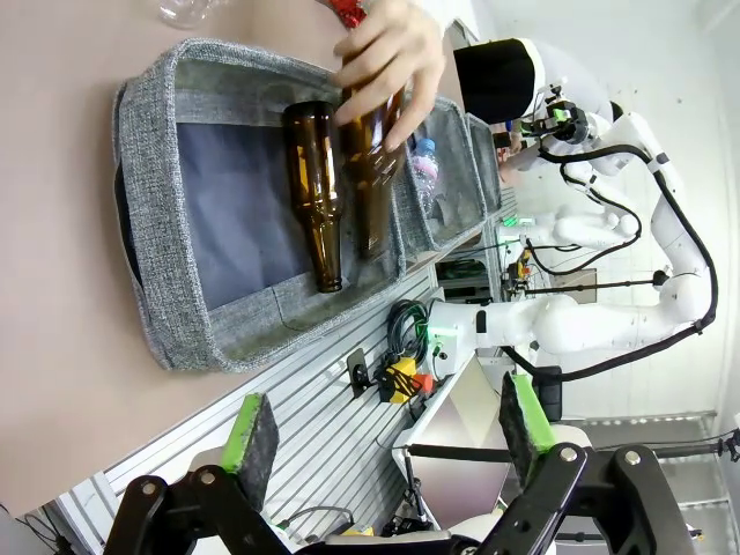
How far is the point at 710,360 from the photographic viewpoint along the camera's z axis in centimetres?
297.1

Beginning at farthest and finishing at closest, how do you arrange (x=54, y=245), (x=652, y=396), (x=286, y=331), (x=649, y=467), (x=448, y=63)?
1. (x=652, y=396)
2. (x=448, y=63)
3. (x=286, y=331)
4. (x=54, y=245)
5. (x=649, y=467)

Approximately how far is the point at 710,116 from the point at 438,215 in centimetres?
340.2

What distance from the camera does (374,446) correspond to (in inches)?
32.48

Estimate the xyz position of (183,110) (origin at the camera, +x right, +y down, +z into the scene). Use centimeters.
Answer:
(-15.1, -14.0, 29.5)

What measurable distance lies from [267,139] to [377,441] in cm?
66.3

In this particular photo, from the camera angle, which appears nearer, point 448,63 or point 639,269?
point 448,63

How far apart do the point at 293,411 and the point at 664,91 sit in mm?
3694

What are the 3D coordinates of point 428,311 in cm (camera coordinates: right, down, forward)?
(14.8, 7.1, 106.6)

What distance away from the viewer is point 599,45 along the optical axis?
2.761m

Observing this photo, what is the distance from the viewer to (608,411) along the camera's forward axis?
3.658 meters

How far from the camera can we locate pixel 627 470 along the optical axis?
7.9 cm

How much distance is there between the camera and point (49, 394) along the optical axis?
0.651ft

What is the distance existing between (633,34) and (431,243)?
3591mm

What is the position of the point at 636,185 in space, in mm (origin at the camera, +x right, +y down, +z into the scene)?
(2139, -791, 2840)

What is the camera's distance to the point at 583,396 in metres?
3.726

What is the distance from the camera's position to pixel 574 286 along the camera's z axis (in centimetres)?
253.3

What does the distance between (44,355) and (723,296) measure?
4.198 metres

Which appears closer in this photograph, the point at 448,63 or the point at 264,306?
the point at 264,306

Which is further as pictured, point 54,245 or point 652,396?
point 652,396

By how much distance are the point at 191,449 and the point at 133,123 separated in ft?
1.256

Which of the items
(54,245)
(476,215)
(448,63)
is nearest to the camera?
(54,245)

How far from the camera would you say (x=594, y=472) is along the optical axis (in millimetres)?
87
